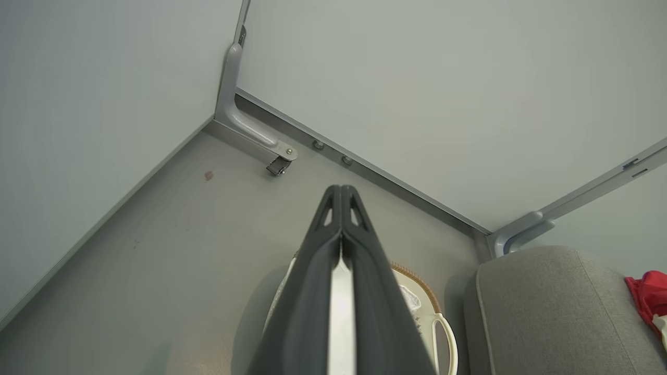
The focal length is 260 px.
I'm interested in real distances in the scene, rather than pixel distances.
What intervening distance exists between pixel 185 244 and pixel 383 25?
57.2 centimetres

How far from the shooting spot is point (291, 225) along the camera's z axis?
1.945 ft

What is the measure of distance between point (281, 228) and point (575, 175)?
30.44 inches

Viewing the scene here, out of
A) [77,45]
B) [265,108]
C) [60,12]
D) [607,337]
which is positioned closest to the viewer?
[60,12]

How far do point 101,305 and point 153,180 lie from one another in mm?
235

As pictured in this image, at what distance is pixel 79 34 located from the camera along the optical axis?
0.190m

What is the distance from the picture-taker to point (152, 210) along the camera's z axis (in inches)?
18.47

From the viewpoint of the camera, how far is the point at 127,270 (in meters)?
0.398

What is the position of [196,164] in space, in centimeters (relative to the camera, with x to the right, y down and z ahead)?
(-31.4, -2.9, 56.9)

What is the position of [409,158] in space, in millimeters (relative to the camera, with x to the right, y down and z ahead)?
(209, -55, 719)

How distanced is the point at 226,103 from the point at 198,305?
39.6cm

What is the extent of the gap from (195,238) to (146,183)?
0.493 ft

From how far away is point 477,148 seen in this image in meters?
0.658

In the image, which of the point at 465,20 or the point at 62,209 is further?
the point at 465,20

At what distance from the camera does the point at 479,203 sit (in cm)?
78.6

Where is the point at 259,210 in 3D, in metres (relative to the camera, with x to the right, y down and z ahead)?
(-0.172, 0.074, 0.575)

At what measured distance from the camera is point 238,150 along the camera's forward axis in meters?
0.649

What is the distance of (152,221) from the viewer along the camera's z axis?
46.0cm

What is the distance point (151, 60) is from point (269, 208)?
14.68 inches

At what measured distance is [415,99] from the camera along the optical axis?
60.1 centimetres

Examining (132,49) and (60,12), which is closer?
(60,12)

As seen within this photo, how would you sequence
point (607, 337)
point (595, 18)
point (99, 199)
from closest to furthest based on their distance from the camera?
point (99, 199), point (607, 337), point (595, 18)
